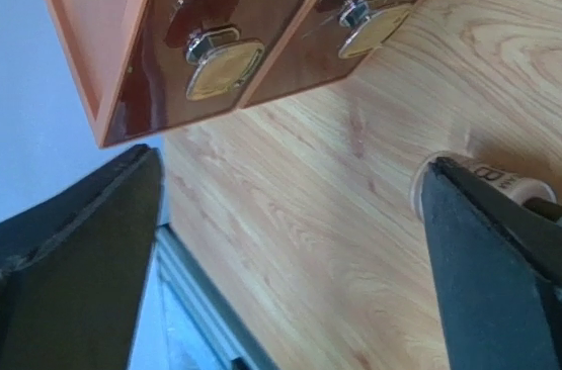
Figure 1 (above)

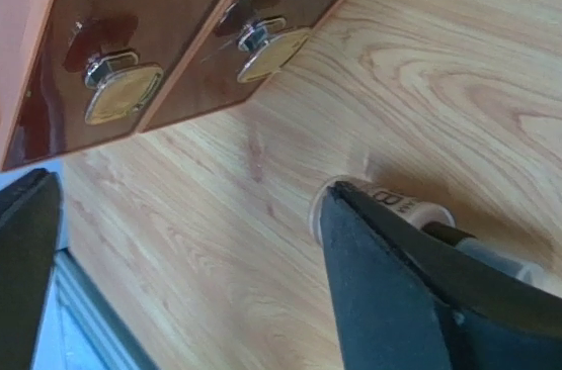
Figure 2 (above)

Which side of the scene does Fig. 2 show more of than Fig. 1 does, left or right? right
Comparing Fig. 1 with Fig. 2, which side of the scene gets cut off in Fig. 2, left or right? left
